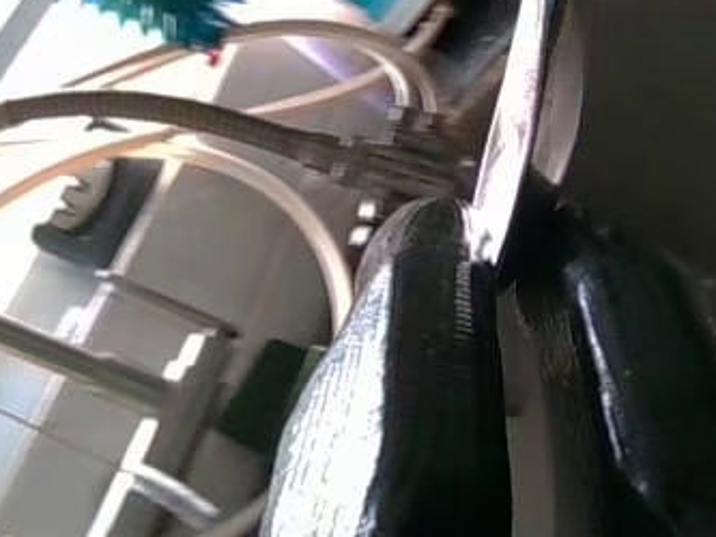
farther from viewpoint the spot at pixel (340, 366) vs the spot at pixel (108, 372): spot at pixel (108, 372)
farther from viewpoint the spot at pixel (291, 355) vs the spot at pixel (201, 127): spot at pixel (291, 355)
the spot at pixel (409, 364) z distance from camera (centimetres): 7
range the spot at pixel (201, 127) to the spot at pixel (704, 353) (centimetres): 34
the spot at pixel (388, 271) depth from viewpoint (centimetres): 8
true distance the spot at pixel (291, 355) to the spot at pixel (388, 271) (centimetres): 45
estimated depth of the spot at pixel (704, 353) (centimetres): 6
